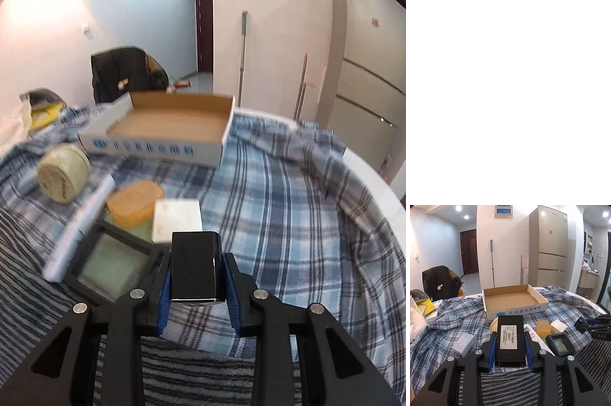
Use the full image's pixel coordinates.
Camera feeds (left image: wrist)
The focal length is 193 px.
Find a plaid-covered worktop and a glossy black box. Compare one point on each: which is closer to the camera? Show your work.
Plaid-covered worktop: pixel (290, 199), depth ≈ 21.9 cm
Glossy black box: pixel (195, 265), depth ≈ 9.9 cm
Depths: 9.9 < 21.9
Answer: glossy black box
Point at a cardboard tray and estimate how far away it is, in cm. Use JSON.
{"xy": [165, 125], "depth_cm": 33.3}
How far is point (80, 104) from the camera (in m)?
1.519
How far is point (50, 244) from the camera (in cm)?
17.5
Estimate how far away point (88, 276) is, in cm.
15.3
